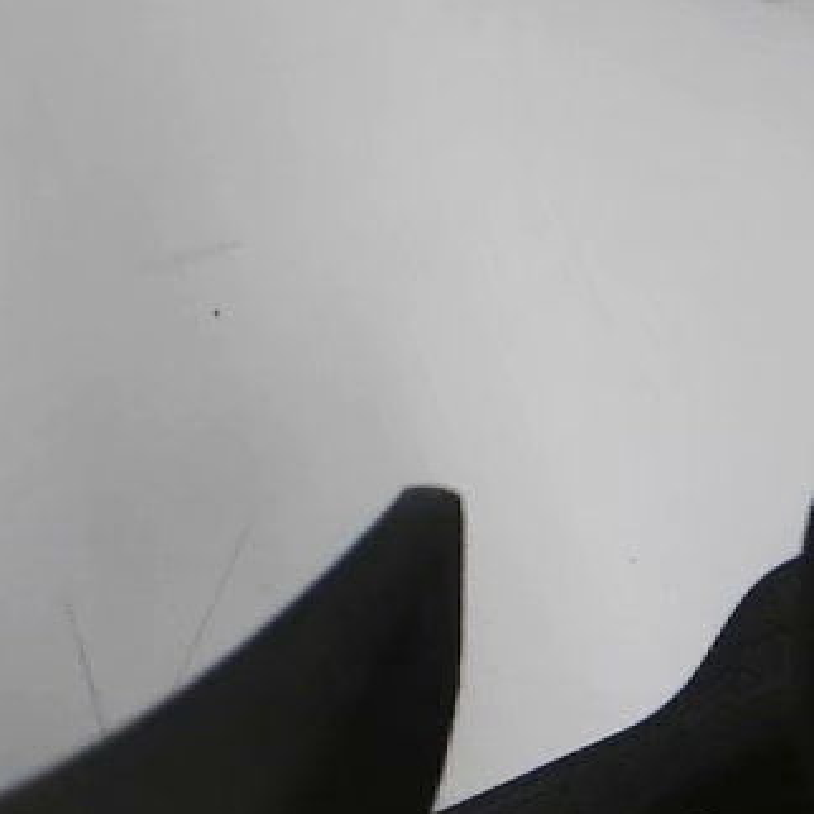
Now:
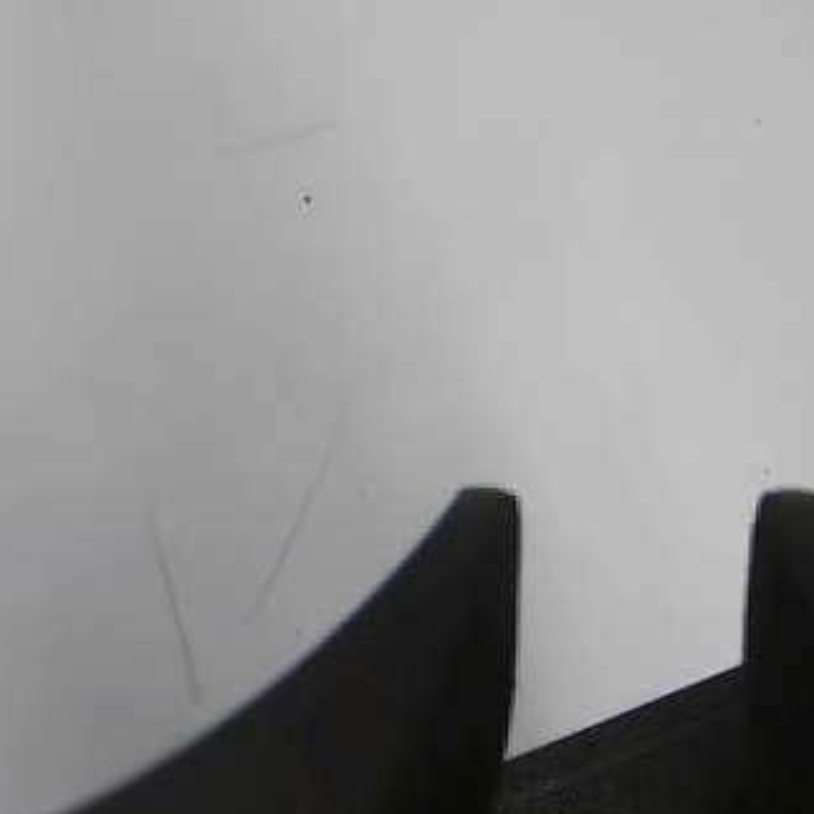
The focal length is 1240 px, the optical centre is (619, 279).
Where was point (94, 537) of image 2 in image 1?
[17, 629]
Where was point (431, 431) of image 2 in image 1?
[331, 526]
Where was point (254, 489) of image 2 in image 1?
[166, 582]
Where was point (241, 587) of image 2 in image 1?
[154, 674]
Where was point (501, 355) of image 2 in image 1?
[396, 455]
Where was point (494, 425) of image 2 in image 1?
hidden
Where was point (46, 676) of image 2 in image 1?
out of view
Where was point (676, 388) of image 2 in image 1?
[553, 484]
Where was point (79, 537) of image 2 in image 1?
[3, 629]
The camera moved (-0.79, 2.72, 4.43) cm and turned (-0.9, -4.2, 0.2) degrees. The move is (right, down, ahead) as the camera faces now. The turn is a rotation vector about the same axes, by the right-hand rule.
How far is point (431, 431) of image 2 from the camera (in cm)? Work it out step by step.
In image 1: (331, 526)
Lens distortion: small
With the camera's turn undone = (331, 526) rotated by (0.9, 4.2, -0.2) degrees = (427, 503)
Parallax in y = 503 - 431 = 72 px
Pixels from centre = 503 - 279 = 224 px
Depth = (focal length · move down - pixels from centre · move ahead) / parallax = (1240 · 2.72 - 224 · 4.43) / 72 = (3372.8 - 992.32) / 72 = 2380.48 / 72 = 33.1 cm
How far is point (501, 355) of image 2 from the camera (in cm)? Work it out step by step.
In image 1: (396, 455)
Lens distortion: small
With the camera's turn undone = (396, 455) rotated by (0.9, 4.2, -0.2) degrees = (490, 434)
Parallax in y = 434 - 355 = 79 px
Pixels from centre = 434 - 279 = 155 px
Depth = (focal length · move down - pixels from centre · move ahead) / parallax = (1240 · 2.72 - 155 · 4.43) / 79 = (3372.8 - 686.65) / 79 = 2686.15 / 79 = 34.0 cm
